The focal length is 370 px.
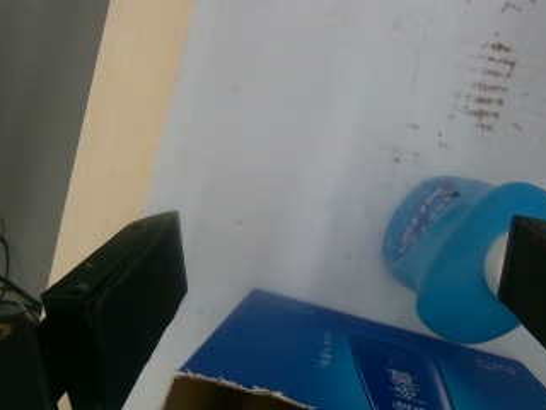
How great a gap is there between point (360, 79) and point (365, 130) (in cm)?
4.5

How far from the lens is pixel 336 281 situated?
1.091 feet

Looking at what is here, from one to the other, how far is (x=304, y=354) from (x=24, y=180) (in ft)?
3.81

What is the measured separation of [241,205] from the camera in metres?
0.34

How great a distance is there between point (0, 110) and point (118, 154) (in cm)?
101.8

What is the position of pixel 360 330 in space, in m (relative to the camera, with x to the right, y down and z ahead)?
(0.071, 0.101, 0.293)

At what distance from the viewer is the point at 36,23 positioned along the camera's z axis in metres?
1.09

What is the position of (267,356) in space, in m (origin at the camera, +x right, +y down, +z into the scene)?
(-0.003, 0.088, 0.215)

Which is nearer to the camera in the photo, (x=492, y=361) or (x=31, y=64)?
(x=492, y=361)

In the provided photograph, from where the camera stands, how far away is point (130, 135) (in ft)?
1.14

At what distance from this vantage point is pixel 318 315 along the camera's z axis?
1.008 ft

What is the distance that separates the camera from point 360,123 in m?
0.32

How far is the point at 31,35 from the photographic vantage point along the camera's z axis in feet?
3.58

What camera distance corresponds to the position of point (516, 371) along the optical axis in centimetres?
28.4

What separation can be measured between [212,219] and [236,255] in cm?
3.9

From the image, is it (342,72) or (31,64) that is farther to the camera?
(31,64)

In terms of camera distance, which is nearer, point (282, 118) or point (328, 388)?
point (328, 388)

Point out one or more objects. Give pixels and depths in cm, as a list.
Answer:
- open blue box [352, 359]: 23.6 cm
- blue bottle [461, 257]: 17.9 cm
